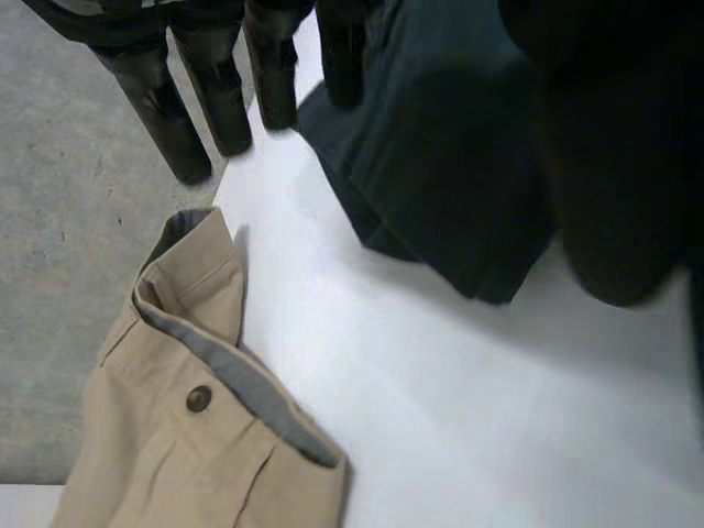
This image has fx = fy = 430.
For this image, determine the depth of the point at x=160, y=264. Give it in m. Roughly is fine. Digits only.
0.31

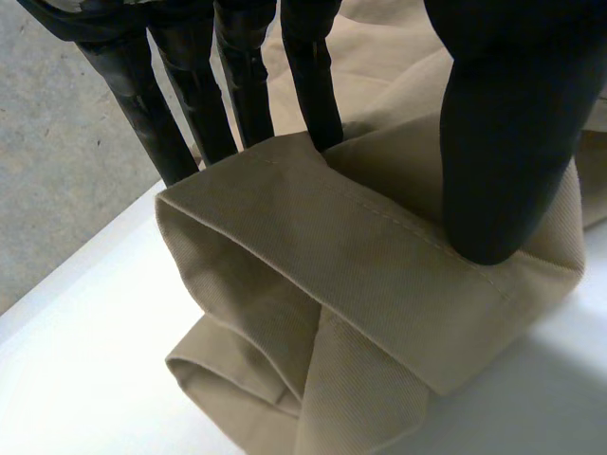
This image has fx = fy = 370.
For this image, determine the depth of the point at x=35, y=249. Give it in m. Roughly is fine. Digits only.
0.57

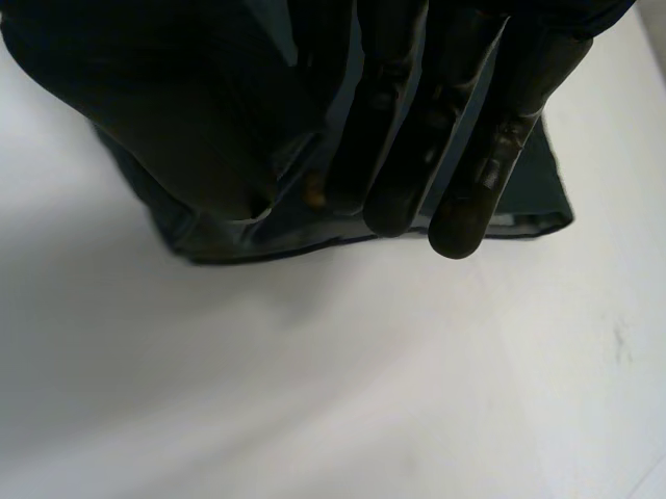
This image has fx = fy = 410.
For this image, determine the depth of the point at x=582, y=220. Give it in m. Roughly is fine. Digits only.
0.38

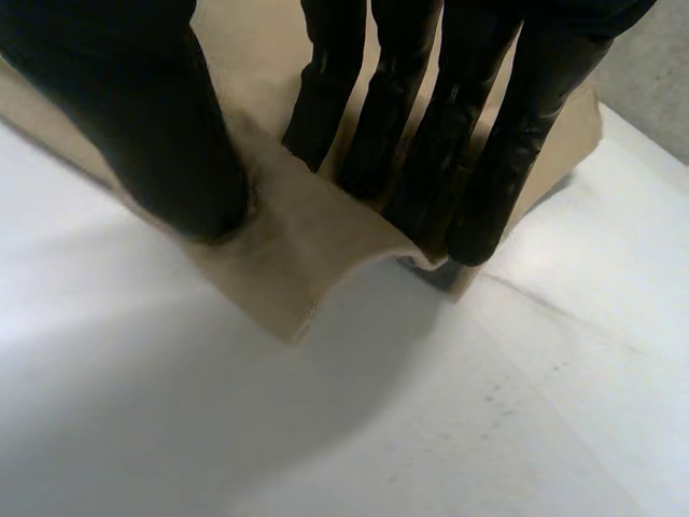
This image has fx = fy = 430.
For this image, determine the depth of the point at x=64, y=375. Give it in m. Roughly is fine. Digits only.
0.09

